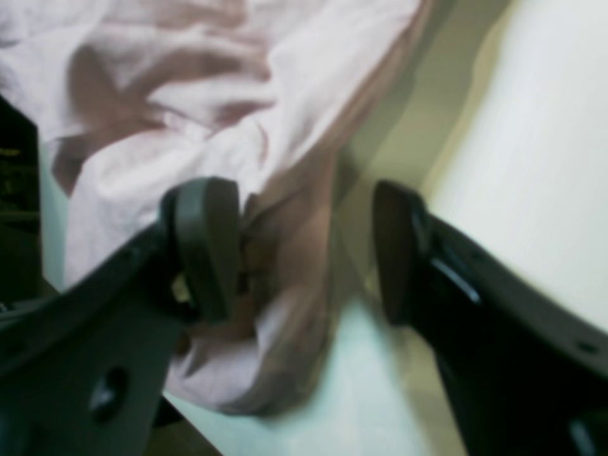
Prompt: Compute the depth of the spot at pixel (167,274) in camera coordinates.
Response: 8.4 centimetres.

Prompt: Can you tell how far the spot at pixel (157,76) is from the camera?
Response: 14.0 centimetres.

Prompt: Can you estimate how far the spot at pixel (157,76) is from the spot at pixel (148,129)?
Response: 2.4 centimetres.

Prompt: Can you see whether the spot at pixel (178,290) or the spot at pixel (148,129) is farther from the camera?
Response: The spot at pixel (148,129).

